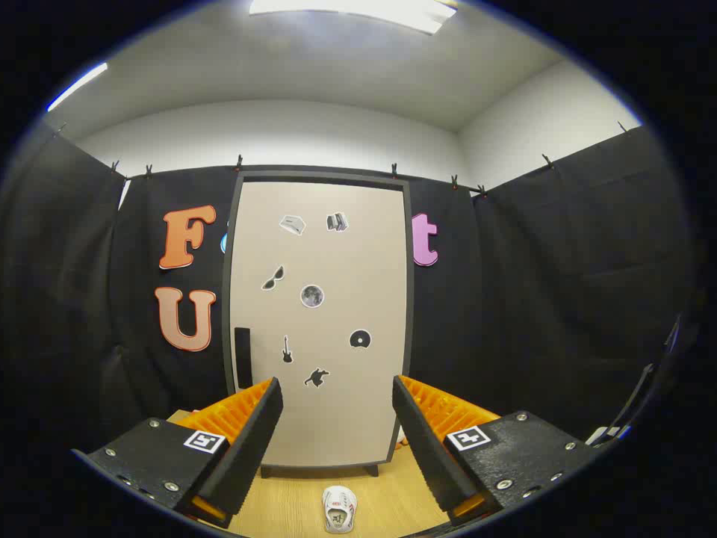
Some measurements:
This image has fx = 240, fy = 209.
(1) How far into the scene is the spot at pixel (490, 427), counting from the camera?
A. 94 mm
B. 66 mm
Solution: B.
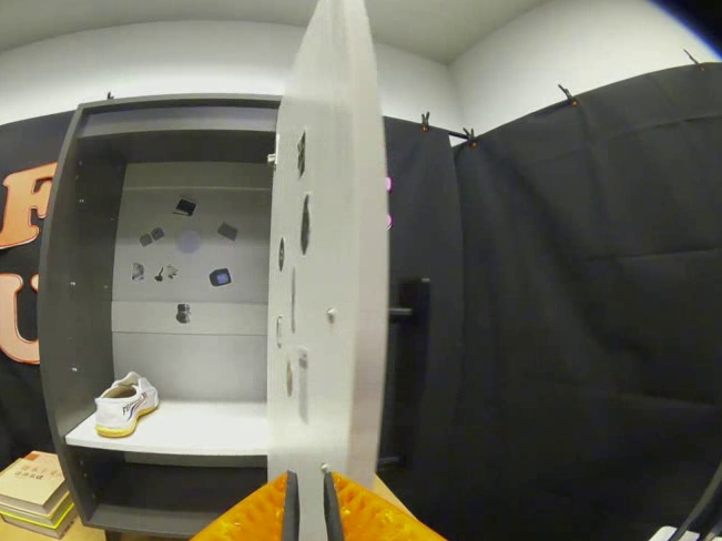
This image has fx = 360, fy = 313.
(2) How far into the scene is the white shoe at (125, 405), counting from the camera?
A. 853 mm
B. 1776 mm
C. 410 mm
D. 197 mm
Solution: C.
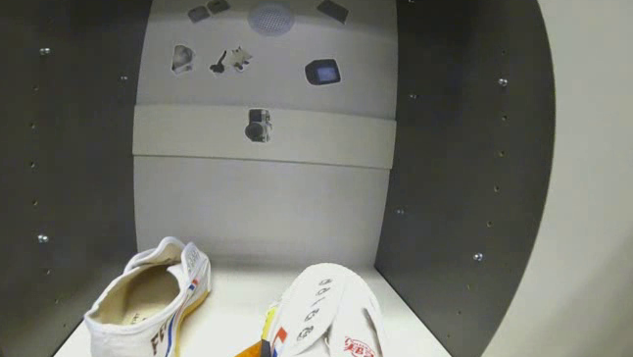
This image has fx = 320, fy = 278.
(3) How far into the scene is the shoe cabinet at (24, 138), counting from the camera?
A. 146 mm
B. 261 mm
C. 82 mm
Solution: A.
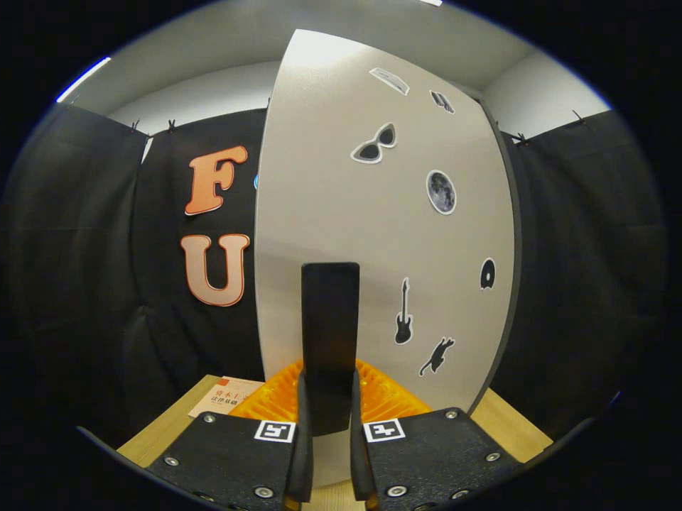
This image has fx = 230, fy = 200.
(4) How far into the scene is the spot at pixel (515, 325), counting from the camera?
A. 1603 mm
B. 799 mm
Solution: B.
